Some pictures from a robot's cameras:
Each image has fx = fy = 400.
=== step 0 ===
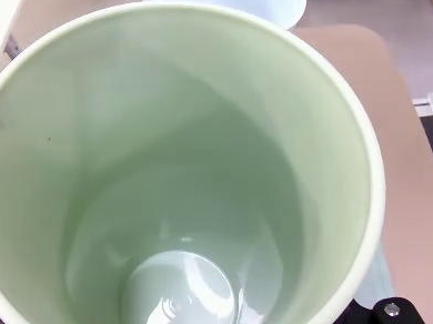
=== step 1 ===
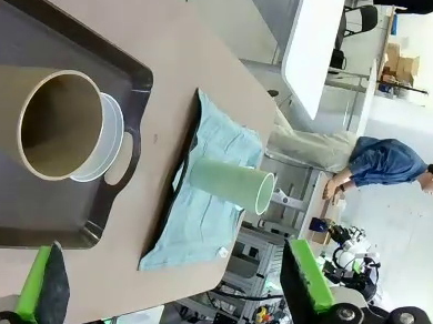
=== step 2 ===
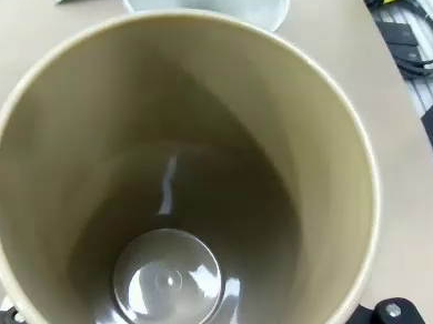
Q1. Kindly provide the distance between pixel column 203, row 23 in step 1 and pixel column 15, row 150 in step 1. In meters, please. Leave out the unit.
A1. 0.54

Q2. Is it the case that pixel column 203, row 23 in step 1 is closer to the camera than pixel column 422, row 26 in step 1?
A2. yes

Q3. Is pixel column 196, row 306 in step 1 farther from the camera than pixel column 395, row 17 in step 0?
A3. yes

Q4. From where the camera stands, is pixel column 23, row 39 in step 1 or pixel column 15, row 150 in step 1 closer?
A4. pixel column 15, row 150 in step 1

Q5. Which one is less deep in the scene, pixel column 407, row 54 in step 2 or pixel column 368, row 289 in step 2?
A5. pixel column 368, row 289 in step 2

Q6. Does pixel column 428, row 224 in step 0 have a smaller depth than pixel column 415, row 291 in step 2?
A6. no

